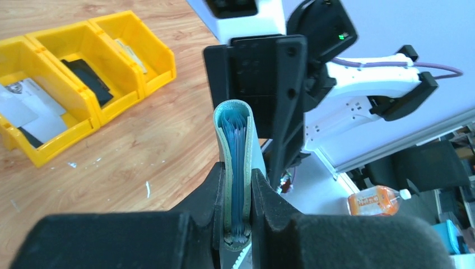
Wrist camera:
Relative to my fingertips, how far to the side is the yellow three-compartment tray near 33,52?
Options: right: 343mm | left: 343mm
left: 343mm
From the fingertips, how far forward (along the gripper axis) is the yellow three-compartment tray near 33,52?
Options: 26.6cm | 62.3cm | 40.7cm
26.6cm
